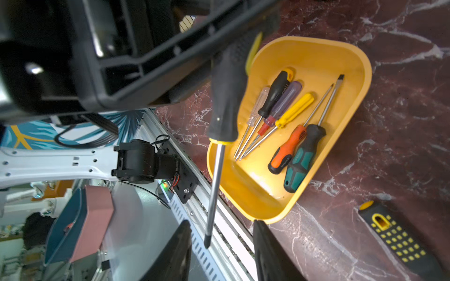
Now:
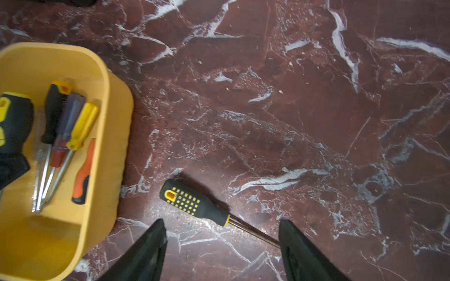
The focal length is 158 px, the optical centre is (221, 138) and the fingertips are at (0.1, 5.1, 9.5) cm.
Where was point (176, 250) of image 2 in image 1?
[346, 272]
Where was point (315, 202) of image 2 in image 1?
out of view
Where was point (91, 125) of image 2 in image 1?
[300, 113]
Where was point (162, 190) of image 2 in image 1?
[370, 210]
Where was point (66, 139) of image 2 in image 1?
[275, 117]
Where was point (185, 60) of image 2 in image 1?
out of view
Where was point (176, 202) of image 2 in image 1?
[385, 232]
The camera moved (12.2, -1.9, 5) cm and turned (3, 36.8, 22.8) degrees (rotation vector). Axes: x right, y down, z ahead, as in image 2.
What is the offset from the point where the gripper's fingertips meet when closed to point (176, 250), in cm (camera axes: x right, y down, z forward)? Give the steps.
In image 1: (346, 272)
Lens distortion: small
With the camera's turn undone = (346, 272) rotated by (-3, -36.8, -22.8) degrees = (259, 218)
Parallax in x = 259 - 176 = 83 px
Pixels from centre = 259 - 221 = 38 px
Depth = (focal length * move right - pixels from centre * move ahead) / parallax = (158 * 12.2 - 38 * 5) / 83 = (1927.6 - 190) / 83 = 1737.6 / 83 = 20.9 cm
Right of the camera ~ -5.9 cm
Down from the camera ~ 13.8 cm
From the fingertips = (right, down, depth) - fingertips = (-5.9, 13.8, 20.9) - (0.1, 5.1, 9.5) = (-6.0, 8.7, 11.4) cm
Would the fingertips close on that exact spot? no
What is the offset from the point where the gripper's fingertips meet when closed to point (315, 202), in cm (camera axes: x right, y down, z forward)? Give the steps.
In image 1: out of view, so can't triangulate
Depth ~ 20.7 cm
Right of the camera ~ 12.4 cm
Down from the camera ~ 7.9 cm
From the fingertips = (right, down, depth) - fingertips = (12.4, 7.9, 20.7) - (0.1, 5.1, 9.5) = (12.3, 2.8, 11.2) cm
Would the fingertips close on that exact spot? no
